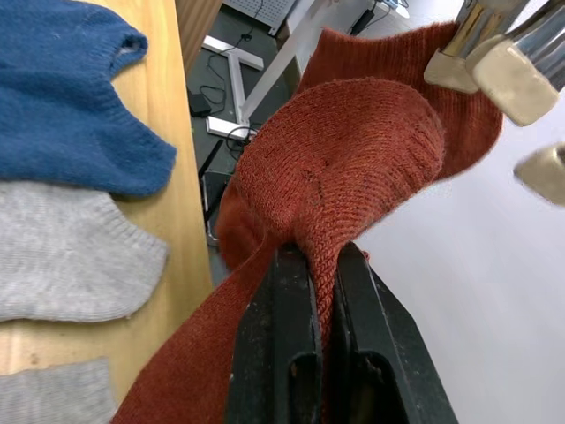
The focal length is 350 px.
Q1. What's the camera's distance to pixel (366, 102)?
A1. ~10.6 centimeters

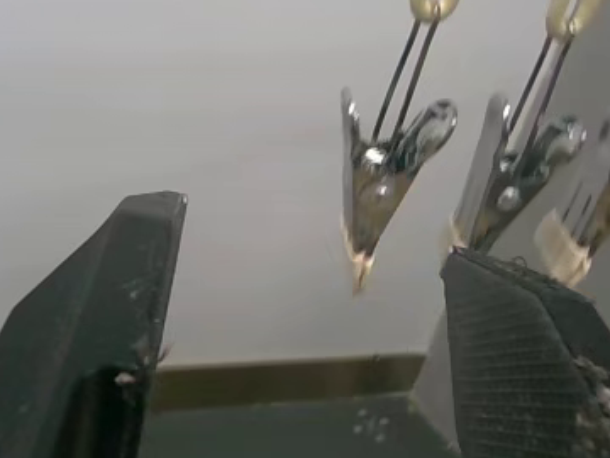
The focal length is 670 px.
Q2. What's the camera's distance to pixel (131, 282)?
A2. ~7.2 centimeters

